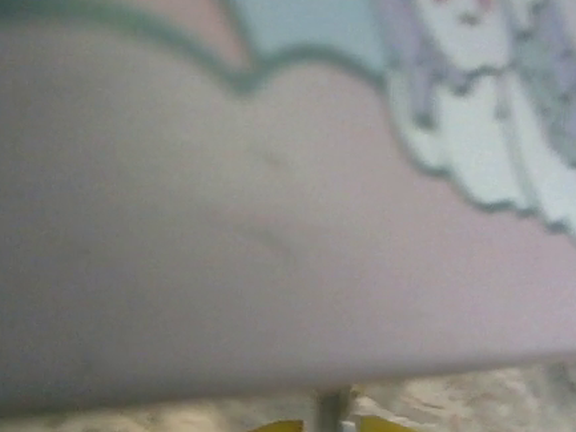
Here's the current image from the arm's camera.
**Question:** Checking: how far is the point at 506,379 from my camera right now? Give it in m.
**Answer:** 0.195 m

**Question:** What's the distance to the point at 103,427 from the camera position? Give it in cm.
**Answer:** 8.8 cm

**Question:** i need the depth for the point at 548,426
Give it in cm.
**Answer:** 22.0 cm

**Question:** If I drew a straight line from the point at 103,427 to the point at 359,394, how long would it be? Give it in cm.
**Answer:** 7.0 cm

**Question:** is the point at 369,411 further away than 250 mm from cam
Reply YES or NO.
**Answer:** NO

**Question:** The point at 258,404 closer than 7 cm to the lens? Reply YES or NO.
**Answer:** NO

